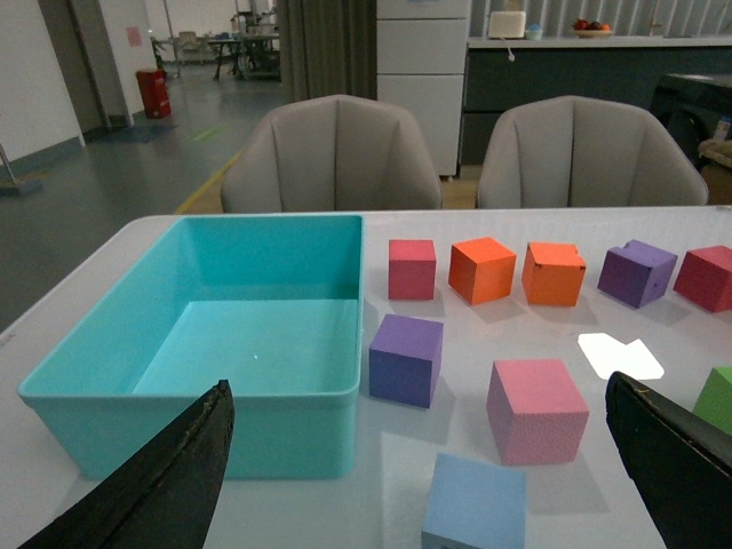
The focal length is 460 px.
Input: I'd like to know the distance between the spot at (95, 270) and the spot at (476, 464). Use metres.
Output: That's roughly 0.639 m.
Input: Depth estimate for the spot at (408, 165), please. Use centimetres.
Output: It's 98.1 cm away.
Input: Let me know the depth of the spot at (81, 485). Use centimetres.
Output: Estimated at 36.7 cm.
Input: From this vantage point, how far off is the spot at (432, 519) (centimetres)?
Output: Maybe 27.7 cm.
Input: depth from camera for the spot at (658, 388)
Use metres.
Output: The depth is 0.453 m.
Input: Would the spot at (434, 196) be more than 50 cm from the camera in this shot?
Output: yep
